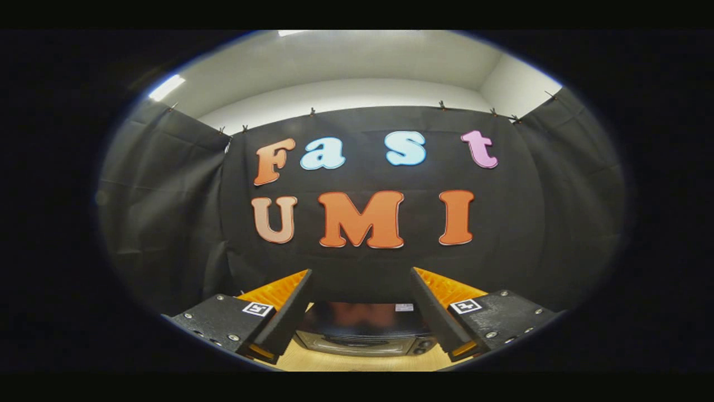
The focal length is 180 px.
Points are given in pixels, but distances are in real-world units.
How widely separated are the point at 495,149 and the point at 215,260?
197.0cm

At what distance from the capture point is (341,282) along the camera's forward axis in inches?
33.02

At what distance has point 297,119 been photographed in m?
0.98

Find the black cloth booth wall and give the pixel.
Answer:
(167, 223)

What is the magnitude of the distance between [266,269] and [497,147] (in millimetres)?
1607

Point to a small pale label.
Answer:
(404, 307)

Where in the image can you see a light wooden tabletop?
(357, 364)

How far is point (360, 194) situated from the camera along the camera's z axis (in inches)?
34.25

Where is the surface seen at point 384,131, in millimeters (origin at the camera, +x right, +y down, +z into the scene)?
(120, -470, 892)

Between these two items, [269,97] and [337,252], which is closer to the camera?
[337,252]

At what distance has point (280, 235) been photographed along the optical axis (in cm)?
91.4

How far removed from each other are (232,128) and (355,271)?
8.699 ft

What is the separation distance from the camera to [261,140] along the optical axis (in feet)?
3.29

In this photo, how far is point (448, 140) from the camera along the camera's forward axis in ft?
2.75

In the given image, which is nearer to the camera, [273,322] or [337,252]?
[273,322]

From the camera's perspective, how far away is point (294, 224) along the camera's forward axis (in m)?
0.91

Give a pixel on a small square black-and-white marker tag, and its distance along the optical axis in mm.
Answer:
[257,309], 75 mm

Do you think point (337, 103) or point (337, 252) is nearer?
point (337, 252)

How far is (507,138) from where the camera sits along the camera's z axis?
2.598ft

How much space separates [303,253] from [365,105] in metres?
1.94

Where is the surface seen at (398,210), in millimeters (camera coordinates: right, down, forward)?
(172, 10, 837)
